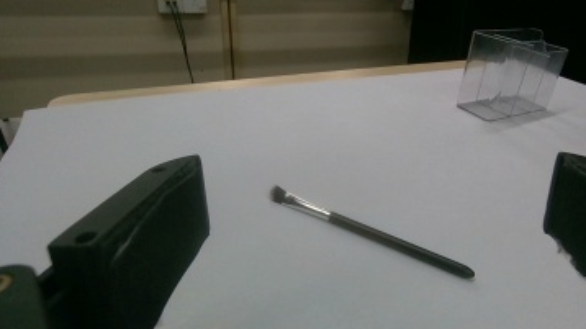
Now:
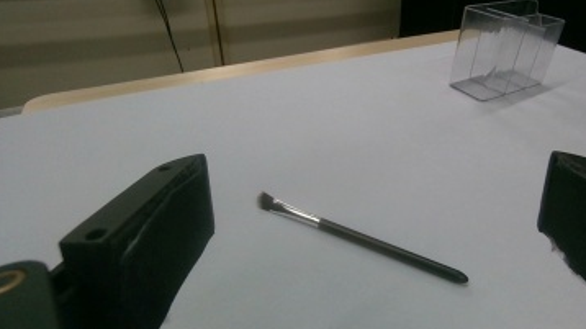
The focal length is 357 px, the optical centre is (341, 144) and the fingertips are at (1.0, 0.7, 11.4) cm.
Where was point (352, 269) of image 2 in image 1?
[361, 259]
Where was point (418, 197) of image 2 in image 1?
[426, 200]
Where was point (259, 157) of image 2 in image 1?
[270, 157]
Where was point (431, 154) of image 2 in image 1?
[438, 164]
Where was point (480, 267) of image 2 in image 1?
[486, 265]
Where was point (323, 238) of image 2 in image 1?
[333, 231]
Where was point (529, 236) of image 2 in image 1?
[534, 240]
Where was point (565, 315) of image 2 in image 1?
[570, 312]
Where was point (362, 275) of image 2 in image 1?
[371, 266]
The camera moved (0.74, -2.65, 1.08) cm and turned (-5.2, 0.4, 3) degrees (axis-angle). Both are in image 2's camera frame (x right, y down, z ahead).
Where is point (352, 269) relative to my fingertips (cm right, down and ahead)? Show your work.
In image 1: (361, 259)
Lens distortion: small
With the camera's turn undone = (361, 259) rotated by (5.2, -0.4, -3) degrees = (363, 223)
Shift in y = 223 − 269 = -46 px
Pixels from centre = 223 − 144 = 79 px
Depth = (focal length × move down − pixels from centre × move ahead) / shift = (357 × (-2.65) − 79 × 1.08) / (-46) = (-946.05 − 85.32) / (-46) = -1031.37 / (-46) = 22.4 cm
Right of the camera = (x − centre x) × depth / focal length = (352 − 341) × 22.4 / 357 = 0.7 cm
Down from the camera = (y − centre y) × depth / focal length = (269 − 144) × 22.4 / 357 = 7.8 cm
Offset = (right, down, depth) − fingertips = (0.7, 7.8, 22.4) − (1.0, 0.7, 11.4) = (-0.3, 7.1, 11.0) cm
Is that point where the fingertips would close? no
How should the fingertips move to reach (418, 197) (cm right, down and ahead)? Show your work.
In image 1: (426, 200)
Lens distortion: small
With the camera's turn undone = (426, 200) rotated by (5.2, -0.4, -3) degrees = (425, 163)
Shift in y = 163 − 197 = -34 px
Pixels from centre = 163 − 144 = 19 px
Depth = (focal length × move down − pixels from centre × move ahead) / shift = (357 × (-2.65) − 19 × 1.08) / (-34) = (-946.05 − 20.52) / (-34) = -966.57 / (-34) = 28.4 cm
Right of the camera = (x − centre x) × depth / focal length = (418 − 341) × 28.4 / 357 = 6.1 cm
Down from the camera = (y − centre y) × depth / focal length = (197 − 144) × 28.4 / 357 = 4.2 cm
Offset = (right, down, depth) − fingertips = (6.1, 4.2, 28.4) − (1.0, 0.7, 11.4) = (5.1, 3.5, 17.0) cm
Is that point where the fingertips would close? no
